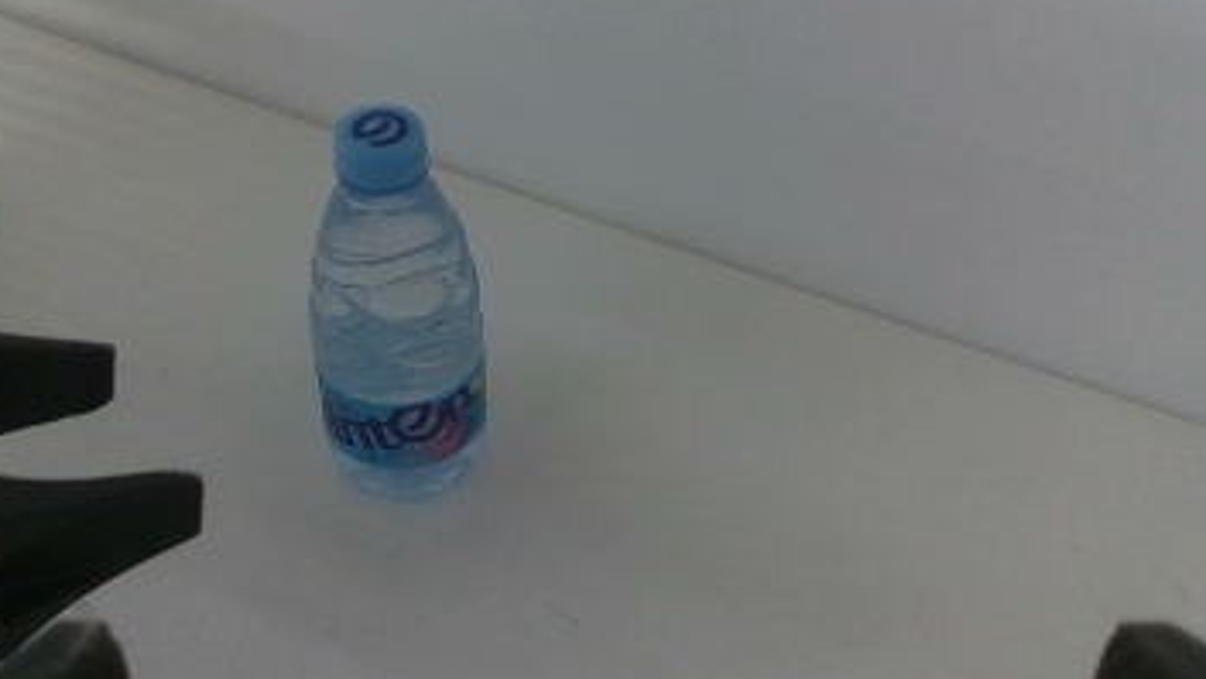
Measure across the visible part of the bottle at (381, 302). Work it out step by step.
Physical size ≈ 6.1 cm
Edges: (308, 307), (476, 296)
Apparent size = √((476 − 308)² + (307 − 296)²) = 168 px
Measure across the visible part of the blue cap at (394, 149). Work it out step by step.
Physical size ≈ 3.0 cm
Edges: (337, 149), (426, 149)
Apparent size = 426 − 337 = 89 px
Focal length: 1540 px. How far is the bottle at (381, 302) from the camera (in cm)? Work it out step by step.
Distance from the camera = focal length × physical size / apparent size = 1540 × 6.1 / 168 = 55.9 cm
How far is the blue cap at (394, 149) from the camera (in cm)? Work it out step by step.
Distance from the camera = focal length × physical size / apparent size = 1540 × 3.0 / 89 = 51.9 cm
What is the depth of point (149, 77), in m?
0.830
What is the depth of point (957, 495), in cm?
63.2
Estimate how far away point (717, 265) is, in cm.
73.3
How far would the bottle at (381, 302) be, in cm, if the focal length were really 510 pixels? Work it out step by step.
Distance from the camera = focal length × physical size / apparent size = 510 × 6.1 / 168 = 18.5 cm
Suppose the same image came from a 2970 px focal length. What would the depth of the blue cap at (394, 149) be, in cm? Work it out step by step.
Distance from the camera = focal length × physical size / apparent size = 2970 × 3.0 / 89 = 100.1 cm
